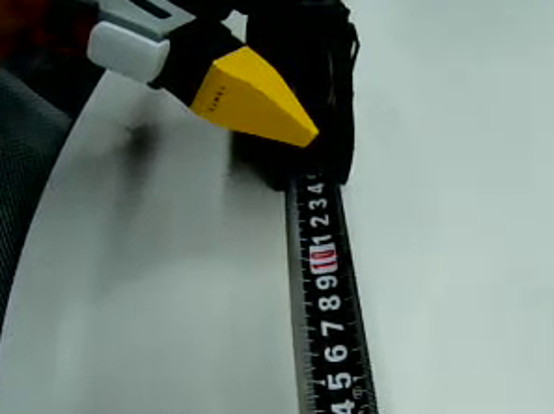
### Distance of the case near (312,79) relative to the blade near (336,377) (cm)?
12.8 centimeters.

### What's the depth to the blade near (336,377) (cm)?
11.5 centimeters.

### Which one is farther, camera-wise: the case near (312,79) or pixel (325,409)?
The case near (312,79).

### what is distance between pixel (124,148) and pixel (388,10)
Use cm.
22.7 centimeters.

